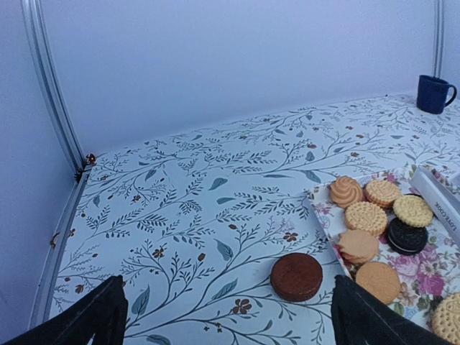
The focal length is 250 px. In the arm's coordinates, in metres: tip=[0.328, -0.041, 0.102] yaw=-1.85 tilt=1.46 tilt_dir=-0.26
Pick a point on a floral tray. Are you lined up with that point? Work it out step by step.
Floral tray: pixel (428, 274)
Where the gripper would land if it went straight down: below the image
Offset right in the image ≈ 0.176 m
Offset up in the image ≈ 0.034 m
Image right, in the arm's axes = (cos(yaw), sin(yaw)) = (cos(-1.85), sin(-1.85)) = (-0.276, -0.961)
Image up, in the arm's axes = (-sin(yaw), cos(yaw)) = (0.961, -0.276)
Move = offset right × image right + offset up × image up = 0.176 × (-0.276, -0.961) + 0.034 × (0.961, -0.276) = (-0.016, -0.179) m
New position = tip + move = (0.328, -0.041) + (-0.016, -0.179) = (0.312, -0.220) m
Length of the move = √((-0.016)² + (-0.179)²) = 0.180 m
Lined up (within 0.02 m)? 0.180 ≥ 0.02, so no
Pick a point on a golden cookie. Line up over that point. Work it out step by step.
Golden cookie: pixel (411, 208)
Where the gripper would land if it went straight down: below the image
Offset right in the image ≈ 0.185 m
Offset up in the image ≈ 0.103 m
Image right, in the arm's axes = (cos(yaw), sin(yaw)) = (cos(-1.85), sin(-1.85)) = (-0.276, -0.961)
Image up, in the arm's axes = (-sin(yaw), cos(yaw)) = (0.961, -0.276)
Move = offset right × image right + offset up × image up = 0.185 × (-0.276, -0.961) + 0.103 × (0.961, -0.276) = (0.048, -0.206) m
New position = tip + move = (0.328, -0.041) + (0.048, -0.206) = (0.376, -0.247) m
Length of the move = √(0.048² + (-0.206)²) = 0.212 m
Already lined up (within 0.02 m)? 0.212 ≥ 0.02, so no
